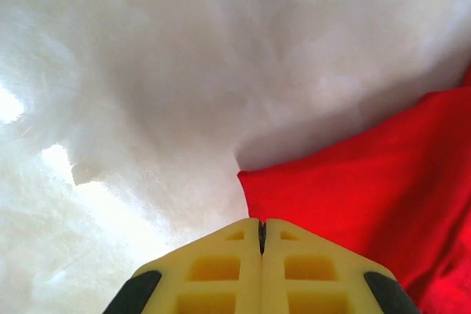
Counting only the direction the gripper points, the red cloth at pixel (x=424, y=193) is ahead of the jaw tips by 26 millimetres.
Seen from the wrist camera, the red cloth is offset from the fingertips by 60 millimetres right.
